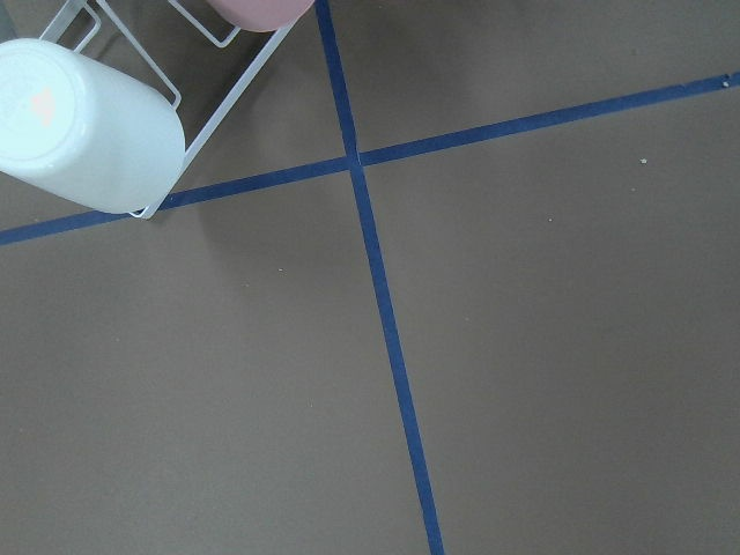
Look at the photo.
point [414, 501] camera range = 0.390 meters.
Distance (point [519, 371], point [260, 87]) = 0.274 meters.
point [519, 371] distance from viewpoint = 0.385 meters.
